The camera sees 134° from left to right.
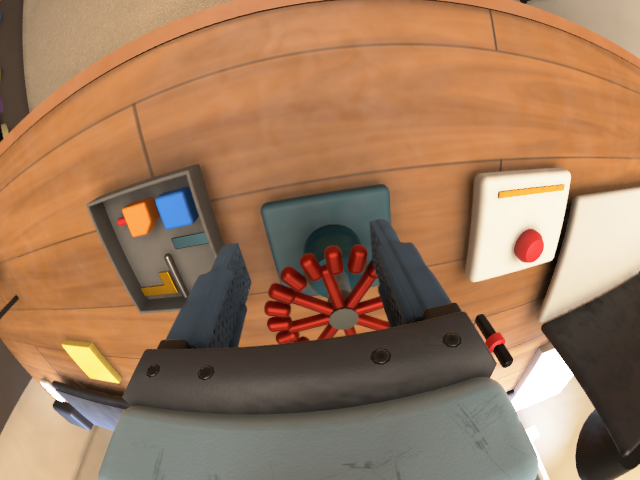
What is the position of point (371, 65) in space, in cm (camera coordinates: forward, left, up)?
(20.3, -4.5, 15.4)

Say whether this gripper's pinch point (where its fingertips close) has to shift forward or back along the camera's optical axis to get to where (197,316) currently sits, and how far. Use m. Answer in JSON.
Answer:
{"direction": "back", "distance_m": 0.059}

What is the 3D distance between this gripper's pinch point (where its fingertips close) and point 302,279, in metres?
0.020

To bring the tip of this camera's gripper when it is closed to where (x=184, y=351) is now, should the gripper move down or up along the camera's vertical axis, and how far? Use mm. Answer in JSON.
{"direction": "down", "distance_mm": 24}

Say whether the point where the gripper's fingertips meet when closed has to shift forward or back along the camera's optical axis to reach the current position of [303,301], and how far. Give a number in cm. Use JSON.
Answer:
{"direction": "forward", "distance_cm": 1.9}

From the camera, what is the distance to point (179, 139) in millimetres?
225

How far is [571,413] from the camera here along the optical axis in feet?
2.381

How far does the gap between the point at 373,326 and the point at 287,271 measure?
0.250 ft

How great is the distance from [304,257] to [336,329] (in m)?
0.063

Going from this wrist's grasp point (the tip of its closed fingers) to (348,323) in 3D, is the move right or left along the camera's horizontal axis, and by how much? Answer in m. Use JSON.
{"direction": "right", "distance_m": 0.027}

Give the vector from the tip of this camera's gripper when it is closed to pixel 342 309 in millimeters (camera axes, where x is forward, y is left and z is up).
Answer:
(21, -22, -38)

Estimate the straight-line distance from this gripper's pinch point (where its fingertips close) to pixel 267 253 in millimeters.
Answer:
142

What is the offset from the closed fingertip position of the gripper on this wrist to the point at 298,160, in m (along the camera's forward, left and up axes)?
(0.089, 0.012, 0.081)

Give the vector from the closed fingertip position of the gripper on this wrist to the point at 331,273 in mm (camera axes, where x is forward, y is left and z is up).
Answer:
(8, -14, -12)

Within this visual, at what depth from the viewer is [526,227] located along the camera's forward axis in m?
0.251

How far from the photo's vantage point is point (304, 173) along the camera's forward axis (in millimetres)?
249

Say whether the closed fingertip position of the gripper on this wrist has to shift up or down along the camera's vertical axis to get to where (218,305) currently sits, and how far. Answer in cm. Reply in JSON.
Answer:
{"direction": "down", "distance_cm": 1.9}

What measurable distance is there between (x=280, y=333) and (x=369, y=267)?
0.270ft

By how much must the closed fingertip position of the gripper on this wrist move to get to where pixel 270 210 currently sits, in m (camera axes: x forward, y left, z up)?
(0.087, 0.037, 0.034)

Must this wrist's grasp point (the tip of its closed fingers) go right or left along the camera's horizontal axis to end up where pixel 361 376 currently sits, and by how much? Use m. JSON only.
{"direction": "right", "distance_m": 0.016}
